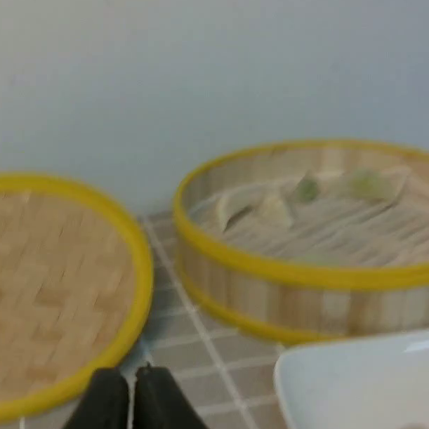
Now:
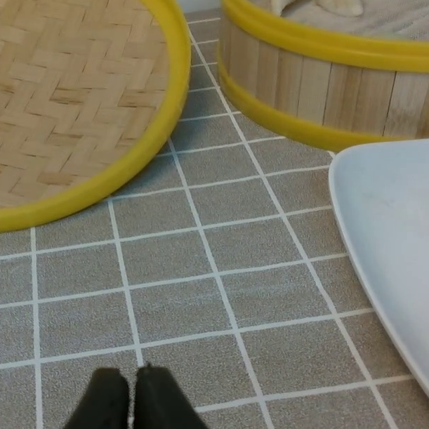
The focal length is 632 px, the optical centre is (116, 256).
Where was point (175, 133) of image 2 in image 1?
[144, 330]
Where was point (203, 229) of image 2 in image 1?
hidden
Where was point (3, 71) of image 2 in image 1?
out of view
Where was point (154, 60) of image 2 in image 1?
[124, 268]
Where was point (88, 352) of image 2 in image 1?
out of view
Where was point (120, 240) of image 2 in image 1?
out of view
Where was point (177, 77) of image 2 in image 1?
[144, 284]
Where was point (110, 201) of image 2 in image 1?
hidden
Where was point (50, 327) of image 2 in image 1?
out of view
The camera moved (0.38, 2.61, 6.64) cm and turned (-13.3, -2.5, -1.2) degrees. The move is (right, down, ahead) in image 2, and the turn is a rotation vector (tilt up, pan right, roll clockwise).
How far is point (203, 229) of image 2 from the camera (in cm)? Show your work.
Same point in image 1: hidden, so can't triangulate
Depth by eye ~ 36.3 cm
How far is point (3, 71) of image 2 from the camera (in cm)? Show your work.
Same point in image 1: out of view, so can't triangulate
Depth by eye ~ 46.6 cm
